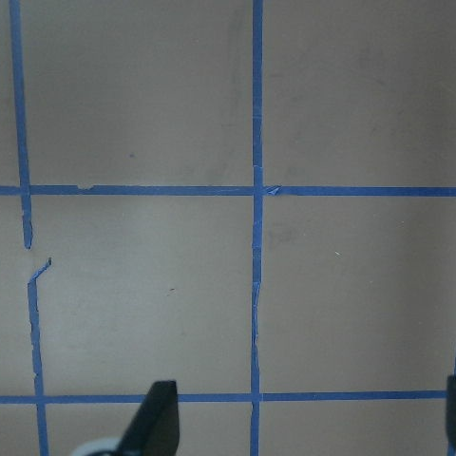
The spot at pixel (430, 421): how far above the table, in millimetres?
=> 0
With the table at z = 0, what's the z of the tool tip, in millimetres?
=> 324
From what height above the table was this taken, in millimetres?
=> 474
